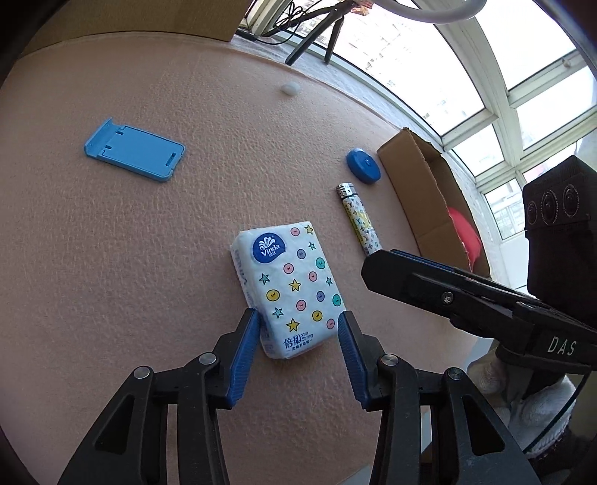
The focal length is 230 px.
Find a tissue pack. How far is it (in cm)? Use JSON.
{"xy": [290, 291], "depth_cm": 12.6}
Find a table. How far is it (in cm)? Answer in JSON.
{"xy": [112, 243], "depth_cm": 10.2}
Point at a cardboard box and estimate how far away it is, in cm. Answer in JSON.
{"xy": [421, 186], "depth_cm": 26.5}
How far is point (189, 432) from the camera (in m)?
0.042
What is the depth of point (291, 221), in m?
0.179
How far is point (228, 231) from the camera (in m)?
0.148
